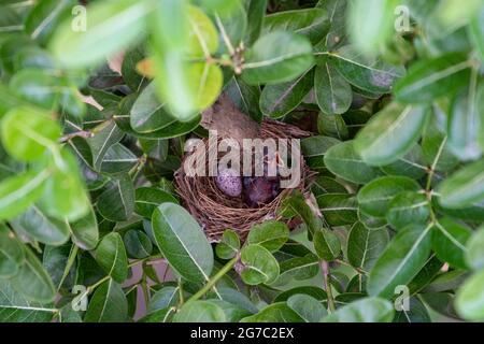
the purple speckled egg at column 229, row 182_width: 1.6 cm
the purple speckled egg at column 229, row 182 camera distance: 68.5 cm
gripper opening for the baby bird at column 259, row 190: 2.4 cm
